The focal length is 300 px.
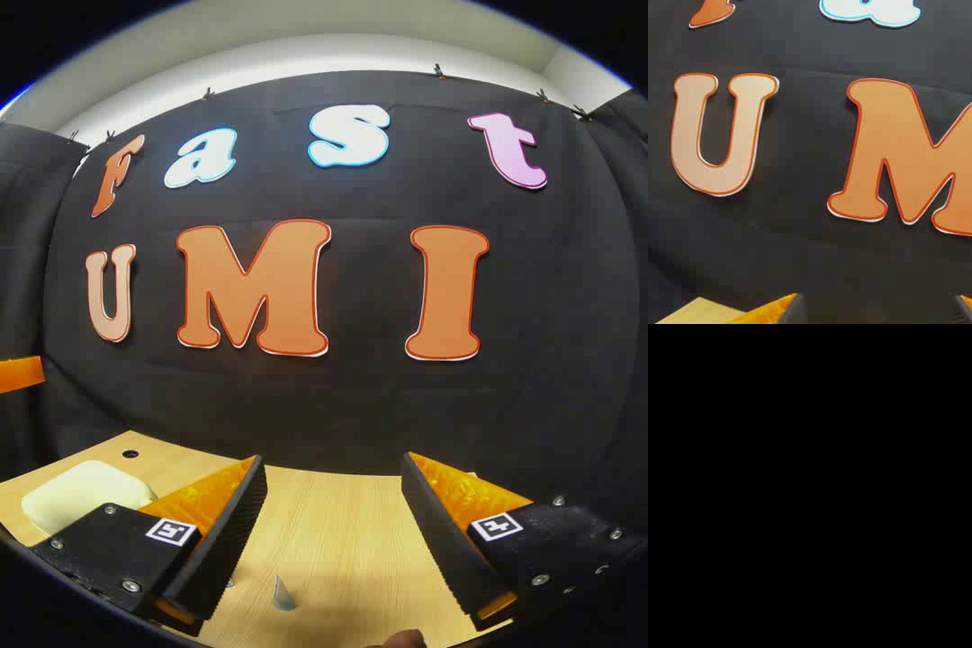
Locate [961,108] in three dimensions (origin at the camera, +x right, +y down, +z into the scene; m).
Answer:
(0.318, -0.136, 0.566)

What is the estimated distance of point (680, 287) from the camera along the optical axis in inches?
32.61

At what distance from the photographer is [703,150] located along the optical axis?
75.1cm

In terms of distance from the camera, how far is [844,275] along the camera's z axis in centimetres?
67.5

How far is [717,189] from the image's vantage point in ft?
2.434

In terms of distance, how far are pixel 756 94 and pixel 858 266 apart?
0.522 m

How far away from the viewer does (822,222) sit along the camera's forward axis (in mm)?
680

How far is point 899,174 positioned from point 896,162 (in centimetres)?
3.0

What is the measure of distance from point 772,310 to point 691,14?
0.939m

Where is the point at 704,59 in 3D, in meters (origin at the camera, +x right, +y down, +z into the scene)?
(-0.304, -0.311, 0.740)

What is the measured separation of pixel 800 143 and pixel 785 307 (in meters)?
0.553

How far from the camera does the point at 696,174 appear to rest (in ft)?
2.494

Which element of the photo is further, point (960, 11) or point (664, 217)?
point (664, 217)

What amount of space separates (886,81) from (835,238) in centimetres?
42.2

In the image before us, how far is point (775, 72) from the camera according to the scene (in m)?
0.677

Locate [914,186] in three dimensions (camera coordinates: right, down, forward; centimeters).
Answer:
(22.2, 6.1, 60.0)

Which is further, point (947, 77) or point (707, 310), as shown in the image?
point (707, 310)

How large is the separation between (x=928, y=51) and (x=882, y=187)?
36.7 cm

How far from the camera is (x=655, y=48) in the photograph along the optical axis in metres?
0.797

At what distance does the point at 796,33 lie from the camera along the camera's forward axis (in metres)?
0.663
